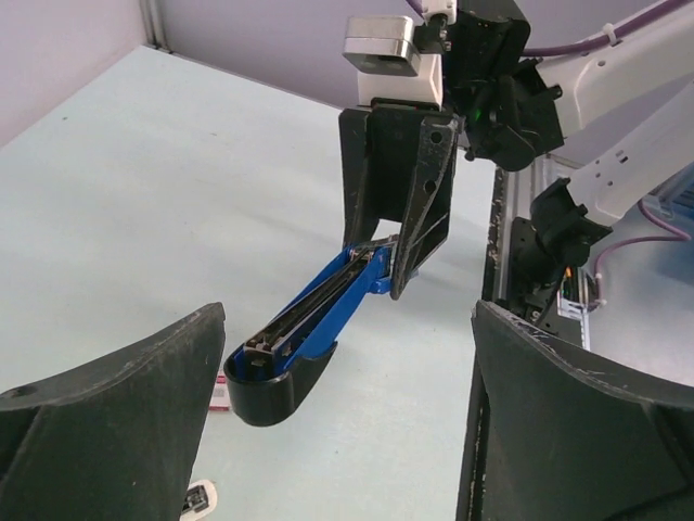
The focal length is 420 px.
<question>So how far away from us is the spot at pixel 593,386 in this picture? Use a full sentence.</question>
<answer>In camera coordinates, the spot at pixel 593,386 has a depth of 7.8cm.</answer>
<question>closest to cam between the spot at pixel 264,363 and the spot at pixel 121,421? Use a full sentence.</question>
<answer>Weighing the spot at pixel 264,363 against the spot at pixel 121,421 for camera distance, the nearer is the spot at pixel 121,421.</answer>
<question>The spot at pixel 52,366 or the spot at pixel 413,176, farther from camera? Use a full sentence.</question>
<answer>For the spot at pixel 52,366 versus the spot at pixel 413,176, the deeper object is the spot at pixel 52,366.</answer>
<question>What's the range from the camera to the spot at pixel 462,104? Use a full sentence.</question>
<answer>Seen from the camera, the spot at pixel 462,104 lies at a depth of 35.9cm.</answer>
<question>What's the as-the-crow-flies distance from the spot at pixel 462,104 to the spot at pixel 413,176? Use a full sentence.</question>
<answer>The distance separating the spot at pixel 462,104 and the spot at pixel 413,176 is roughly 11.0cm.</answer>
